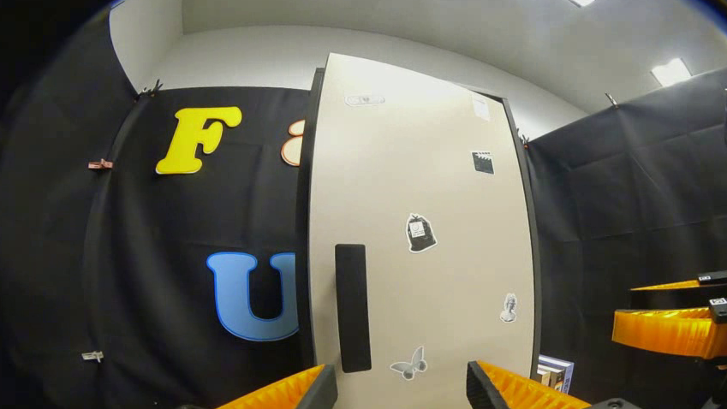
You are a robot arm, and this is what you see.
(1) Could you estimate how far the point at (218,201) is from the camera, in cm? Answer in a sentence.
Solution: The camera is separated from the point at (218,201) by 79.8 centimeters.
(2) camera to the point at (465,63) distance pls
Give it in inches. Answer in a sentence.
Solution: Measured from the camera, the point at (465,63) is 63.1 inches away.
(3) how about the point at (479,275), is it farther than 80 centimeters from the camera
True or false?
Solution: False.
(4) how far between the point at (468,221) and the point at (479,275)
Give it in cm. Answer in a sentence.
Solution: The point at (468,221) and the point at (479,275) are 9.3 centimeters apart.
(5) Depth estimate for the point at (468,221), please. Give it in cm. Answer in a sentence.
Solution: Relative to the camera, the point at (468,221) sits at a depth of 37.7 centimeters.
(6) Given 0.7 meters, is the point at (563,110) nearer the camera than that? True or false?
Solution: False.
